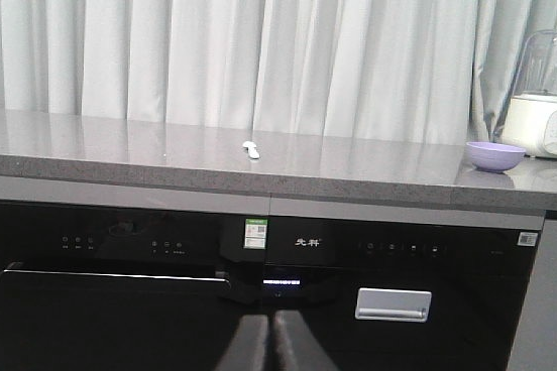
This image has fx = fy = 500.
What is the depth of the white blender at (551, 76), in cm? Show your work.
True span ≈ 37.4 cm
Opposite edges: (544, 157), (556, 30)
Apparent span = √((556 - 544)² + (157 - 30)²) = 128 px
Distance from the camera = focal length × true span / apparent span = 500 × 37.4 / 128 = 146.1 cm
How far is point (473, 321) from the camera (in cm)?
112.6
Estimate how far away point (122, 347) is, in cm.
107.8
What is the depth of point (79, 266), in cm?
102.0
